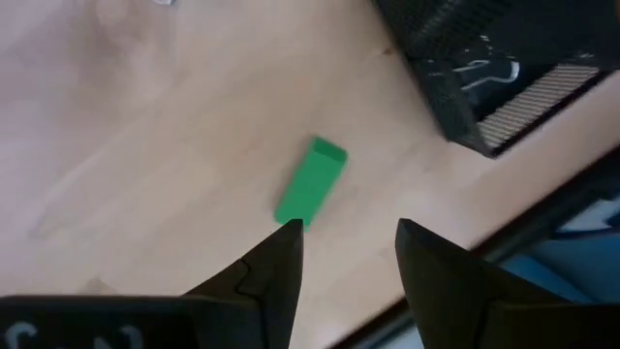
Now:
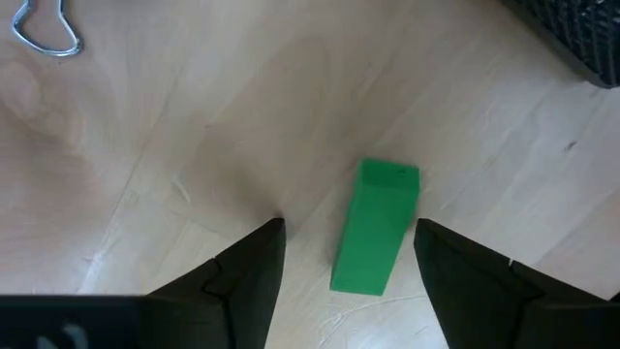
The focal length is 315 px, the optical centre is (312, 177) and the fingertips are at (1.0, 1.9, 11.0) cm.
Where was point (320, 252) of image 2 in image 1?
[267, 195]
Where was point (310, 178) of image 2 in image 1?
[275, 144]
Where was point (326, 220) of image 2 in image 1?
[278, 174]
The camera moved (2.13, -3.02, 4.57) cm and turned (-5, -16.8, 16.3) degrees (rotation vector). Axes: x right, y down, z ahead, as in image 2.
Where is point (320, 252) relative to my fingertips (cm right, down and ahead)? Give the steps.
Same point in image 1: (267, 195)
Lens distortion: small
With the camera's turn undone = (267, 195) rotated by (5, 16.8, -16.3) degrees = (362, 166)
Parallax in y = 166 − 252 = -86 px
Pixels from centre = 166 − 177 = -11 px
Depth = (focal length × move down − pixels from centre × move ahead) / parallax = (315 × (-3.02) − (-11) × 4.57) / (-86) = (-951.3 − (-50.27)) / (-86) = -901.03 / (-86) = 10.5 cm
Right of the camera = (x − centre x) × depth / focal length = (320 − 312) × 10.5 / 315 = 0.3 cm
Down from the camera = (y − centre y) × depth / focal length = (252 − 177) × 10.5 / 315 = 2.5 cm
Offset = (right, down, depth) − fingertips = (0.3, 2.5, 10.5) − (1.0, 1.9, 11.0) = (-0.7, 0.6, -0.5) cm
Between the fingers? yes
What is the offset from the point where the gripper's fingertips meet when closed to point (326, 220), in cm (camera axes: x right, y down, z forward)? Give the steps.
Same point in image 1: (278, 174)
Lens distortion: small
With the camera's turn undone = (278, 174) rotated by (5, 16.8, -16.3) degrees = (367, 143)
Parallax in y = 143 − 220 = -77 px
Pixels from centre = 143 − 177 = -34 px
Depth = (focal length × move down − pixels from centre × move ahead) / parallax = (315 × (-3.02) − (-34) × 4.57) / (-77) = (-951.3 − (-155.38)) / (-77) = -795.92 / (-77) = 10.3 cm
Right of the camera = (x − centre x) × depth / focal length = (326 − 312) × 10.3 / 315 = 0.5 cm
Down from the camera = (y − centre y) × depth / focal length = (220 − 177) × 10.3 / 315 = 1.4 cm
Offset = (right, down, depth) − fingertips = (0.5, 1.4, 10.3) − (1.0, 1.9, 11.0) = (-0.5, -0.5, -0.7) cm
Between the fingers? yes
